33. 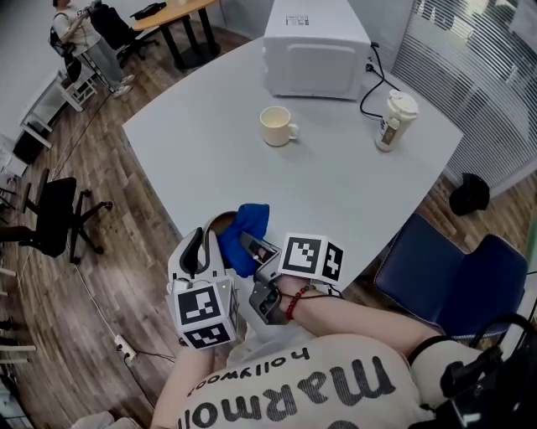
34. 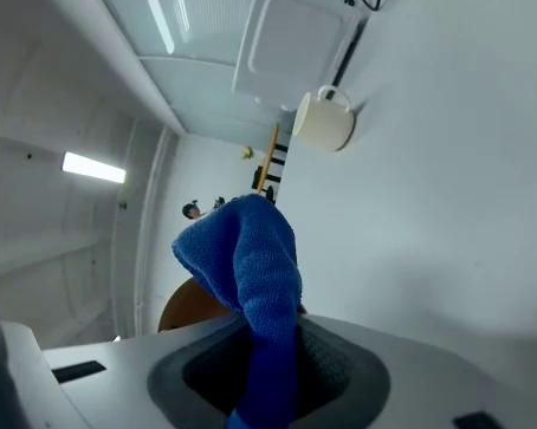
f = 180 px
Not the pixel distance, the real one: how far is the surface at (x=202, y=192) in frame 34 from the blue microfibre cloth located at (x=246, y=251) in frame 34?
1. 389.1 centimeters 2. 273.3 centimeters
1. 389.1 centimeters
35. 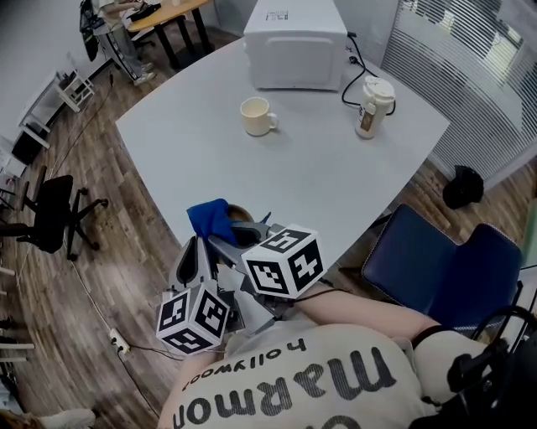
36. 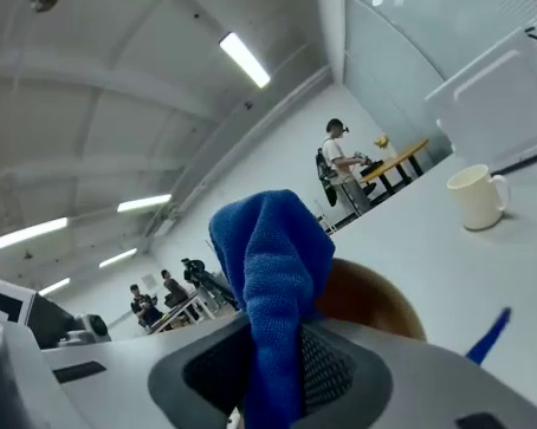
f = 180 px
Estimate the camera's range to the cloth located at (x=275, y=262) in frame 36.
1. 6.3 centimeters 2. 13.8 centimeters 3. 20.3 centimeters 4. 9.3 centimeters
4. 9.3 centimeters
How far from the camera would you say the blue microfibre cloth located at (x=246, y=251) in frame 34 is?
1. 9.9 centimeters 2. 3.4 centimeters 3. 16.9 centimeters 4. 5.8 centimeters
1. 9.9 centimeters
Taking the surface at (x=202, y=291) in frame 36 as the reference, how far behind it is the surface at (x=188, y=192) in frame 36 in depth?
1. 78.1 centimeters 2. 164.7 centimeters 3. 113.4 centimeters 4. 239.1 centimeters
3. 113.4 centimeters
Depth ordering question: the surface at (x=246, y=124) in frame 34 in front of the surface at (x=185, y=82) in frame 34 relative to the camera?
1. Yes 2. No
2. No
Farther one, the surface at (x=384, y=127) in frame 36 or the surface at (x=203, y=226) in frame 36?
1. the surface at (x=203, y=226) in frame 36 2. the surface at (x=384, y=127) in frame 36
1. the surface at (x=203, y=226) in frame 36
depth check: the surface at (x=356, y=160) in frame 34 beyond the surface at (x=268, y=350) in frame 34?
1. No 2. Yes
2. Yes
